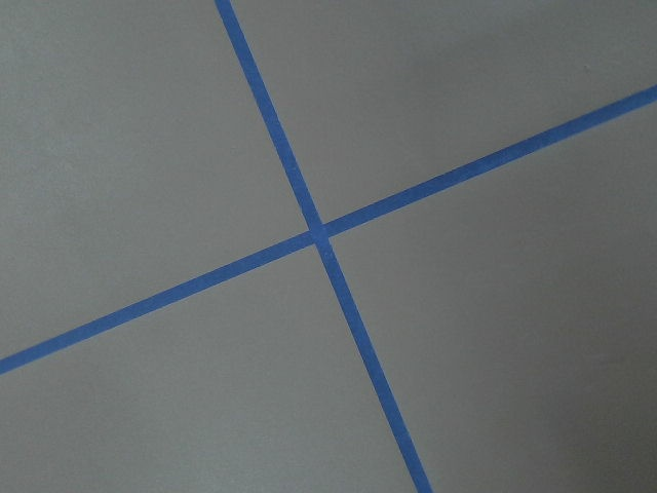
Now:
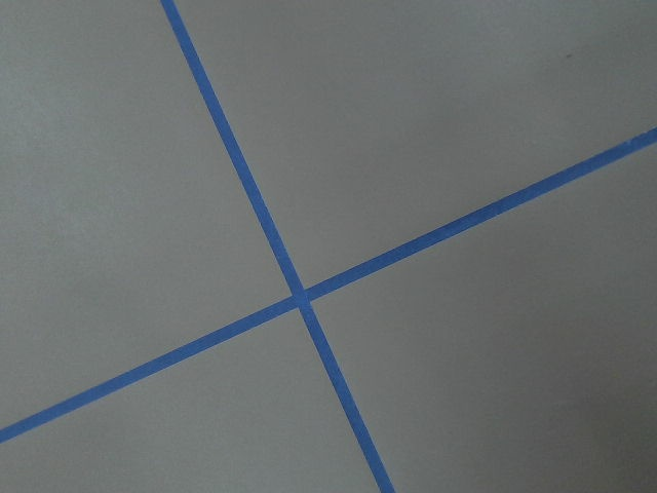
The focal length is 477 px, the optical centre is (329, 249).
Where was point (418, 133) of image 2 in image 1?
[458, 51]
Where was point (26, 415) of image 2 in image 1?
[12, 351]
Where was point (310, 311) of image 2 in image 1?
[328, 248]
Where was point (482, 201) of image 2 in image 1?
[527, 132]
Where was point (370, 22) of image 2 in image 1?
out of view
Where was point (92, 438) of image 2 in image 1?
[85, 378]
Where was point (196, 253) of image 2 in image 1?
[203, 179]
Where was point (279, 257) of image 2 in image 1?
[296, 187]
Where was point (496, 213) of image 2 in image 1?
[541, 145]
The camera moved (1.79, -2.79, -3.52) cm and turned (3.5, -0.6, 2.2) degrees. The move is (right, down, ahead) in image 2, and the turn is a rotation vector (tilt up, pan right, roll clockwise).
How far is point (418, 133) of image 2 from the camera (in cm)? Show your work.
Same point in image 1: (458, 51)
Lens distortion: small
Corrected for the turn = (458, 51) rotated by (-3.5, 0.6, -2.2) degrees = (453, 79)
Shift in y = 79 - 133 = -54 px
Pixels from centre = 79 - 249 = -170 px
Depth = (focal length * move down - pixels from centre * move ahead) / shift = (477 * (-2.79) - (-170) * (-3.52)) / (-54) = (-1330.83 - 598.4) / (-54) = -1929.23 / (-54) = 35.7 cm
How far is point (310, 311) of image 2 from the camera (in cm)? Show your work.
Same point in image 1: (328, 248)
Lens distortion: small
Corrected for the turn = (328, 248) rotated by (-3.5, 0.6, -2.2) degrees = (334, 277)
Shift in y = 277 - 311 = -34 px
Pixels from centre = 277 - 249 = 28 px
Depth = (focal length * move down - pixels from centre * move ahead) / shift = (477 * (-2.79) - 28 * (-3.52)) / (-34) = (-1330.83 - (-98.56)) / (-34) = -1232.27 / (-34) = 36.2 cm
